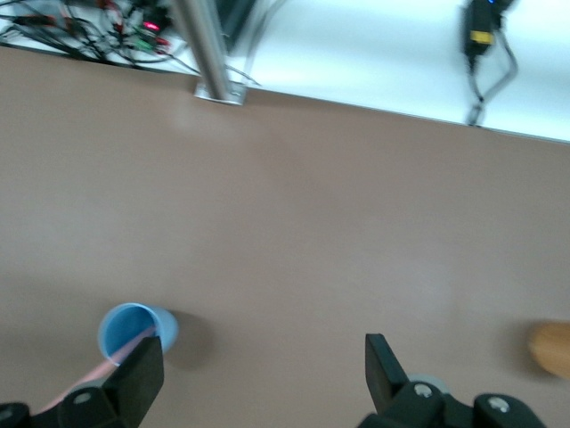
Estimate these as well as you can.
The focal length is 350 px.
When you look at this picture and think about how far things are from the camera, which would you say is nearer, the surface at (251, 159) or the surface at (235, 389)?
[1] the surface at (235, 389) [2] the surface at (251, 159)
1
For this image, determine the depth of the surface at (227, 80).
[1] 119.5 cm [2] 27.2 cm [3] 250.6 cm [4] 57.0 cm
4
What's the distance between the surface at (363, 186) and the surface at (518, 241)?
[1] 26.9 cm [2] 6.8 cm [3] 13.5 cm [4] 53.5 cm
1
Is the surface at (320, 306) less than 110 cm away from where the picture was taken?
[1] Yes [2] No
1
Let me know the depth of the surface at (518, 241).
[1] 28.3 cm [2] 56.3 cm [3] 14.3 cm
2
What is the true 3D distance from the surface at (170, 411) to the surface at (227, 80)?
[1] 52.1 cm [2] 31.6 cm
1
